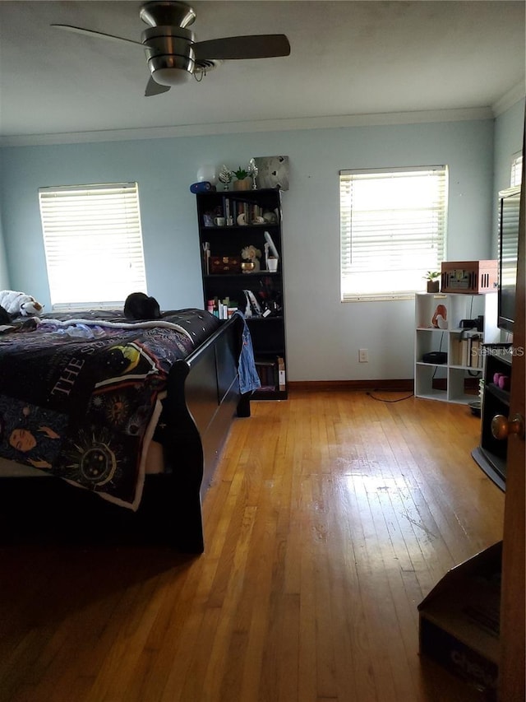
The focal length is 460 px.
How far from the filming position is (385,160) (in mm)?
3979

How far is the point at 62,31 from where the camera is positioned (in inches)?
91.4

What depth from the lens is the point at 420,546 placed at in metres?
1.94

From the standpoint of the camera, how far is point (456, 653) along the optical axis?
133 centimetres

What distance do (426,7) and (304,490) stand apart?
247 cm

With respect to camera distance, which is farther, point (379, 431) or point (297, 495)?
point (379, 431)

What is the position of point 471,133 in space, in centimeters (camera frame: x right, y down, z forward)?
(176, -183, 388)

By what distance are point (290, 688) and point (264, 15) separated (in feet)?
9.07

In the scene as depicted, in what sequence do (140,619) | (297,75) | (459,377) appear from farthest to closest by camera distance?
(459,377) → (297,75) → (140,619)

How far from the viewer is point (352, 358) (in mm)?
4324

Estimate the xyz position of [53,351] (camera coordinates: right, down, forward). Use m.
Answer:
(-0.87, 0.00, 1.91)

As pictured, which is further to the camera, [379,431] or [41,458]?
[379,431]

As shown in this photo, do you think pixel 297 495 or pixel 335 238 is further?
pixel 335 238

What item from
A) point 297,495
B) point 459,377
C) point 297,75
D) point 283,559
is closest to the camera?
point 283,559

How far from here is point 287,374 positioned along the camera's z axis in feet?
14.3

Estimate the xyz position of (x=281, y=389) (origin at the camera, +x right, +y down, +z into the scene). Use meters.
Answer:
(0.17, 0.35, 4.14)

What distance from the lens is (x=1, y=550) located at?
202cm

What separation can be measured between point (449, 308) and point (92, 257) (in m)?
3.25

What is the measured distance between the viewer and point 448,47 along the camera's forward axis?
263 centimetres

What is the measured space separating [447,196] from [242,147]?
1830mm

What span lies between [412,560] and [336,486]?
68cm

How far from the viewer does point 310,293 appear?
4238mm

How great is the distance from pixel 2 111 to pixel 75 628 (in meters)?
3.56
